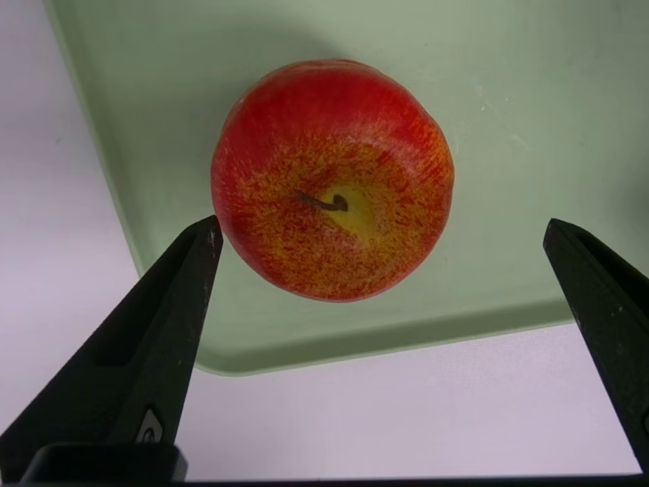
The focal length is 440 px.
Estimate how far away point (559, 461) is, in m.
0.273
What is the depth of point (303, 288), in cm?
13.5
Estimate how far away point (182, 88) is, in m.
0.172
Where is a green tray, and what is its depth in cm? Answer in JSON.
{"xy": [605, 102], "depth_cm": 18.9}
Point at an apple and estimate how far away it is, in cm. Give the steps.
Pixel: (332, 170)
Edges: (244, 94), (416, 266)
Size in pixels = √((416 − 244)² + (266 − 94)²) = 243 px
Real size ≈ 7.3 cm
Depth = focal length × real size ÷ size in pixels = 440 × 7.3 ÷ 243 = 13.2 cm
